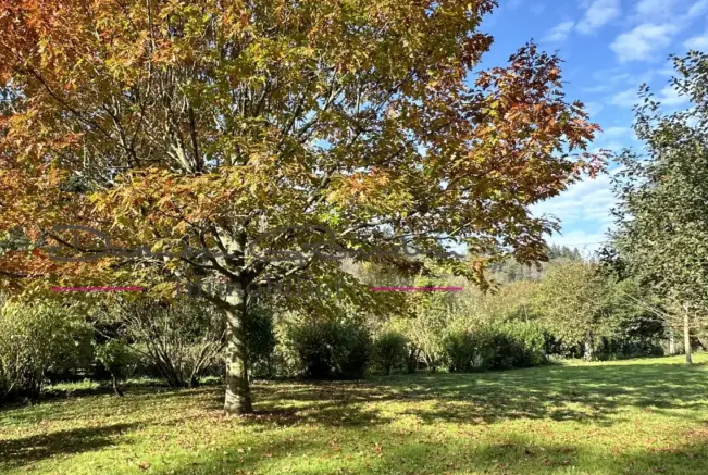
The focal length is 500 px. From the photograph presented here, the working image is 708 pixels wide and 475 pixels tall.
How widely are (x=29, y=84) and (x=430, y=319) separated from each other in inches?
718

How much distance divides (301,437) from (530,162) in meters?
5.27

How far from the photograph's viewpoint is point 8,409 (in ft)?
34.1

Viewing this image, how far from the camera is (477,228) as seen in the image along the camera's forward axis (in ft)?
28.1

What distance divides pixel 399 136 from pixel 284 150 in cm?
182

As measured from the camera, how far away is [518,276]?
7272cm

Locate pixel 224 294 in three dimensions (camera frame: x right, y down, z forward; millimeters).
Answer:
(-2772, 1196, 10141)

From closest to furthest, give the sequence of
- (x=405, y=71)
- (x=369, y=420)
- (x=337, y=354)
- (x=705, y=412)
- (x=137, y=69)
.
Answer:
(x=137, y=69)
(x=405, y=71)
(x=369, y=420)
(x=705, y=412)
(x=337, y=354)

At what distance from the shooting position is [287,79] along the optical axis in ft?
24.8

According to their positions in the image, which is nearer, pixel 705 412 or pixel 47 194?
pixel 47 194

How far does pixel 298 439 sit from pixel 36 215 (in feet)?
17.3

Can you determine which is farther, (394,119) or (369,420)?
(369,420)

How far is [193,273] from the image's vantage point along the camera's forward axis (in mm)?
9471

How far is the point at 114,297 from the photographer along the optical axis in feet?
39.5

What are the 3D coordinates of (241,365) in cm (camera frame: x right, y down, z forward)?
(-224, 252, 947)

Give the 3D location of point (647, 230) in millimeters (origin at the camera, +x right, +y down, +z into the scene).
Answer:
(5679, -84, 11561)

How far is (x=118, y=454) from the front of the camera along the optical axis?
6522 millimetres

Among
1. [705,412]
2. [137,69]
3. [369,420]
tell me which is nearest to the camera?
[137,69]

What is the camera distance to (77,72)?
6.52 meters

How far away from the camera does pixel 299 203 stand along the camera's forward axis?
712cm

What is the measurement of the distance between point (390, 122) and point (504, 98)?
165 cm

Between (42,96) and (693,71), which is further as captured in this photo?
(693,71)

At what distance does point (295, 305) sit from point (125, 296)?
4.45m
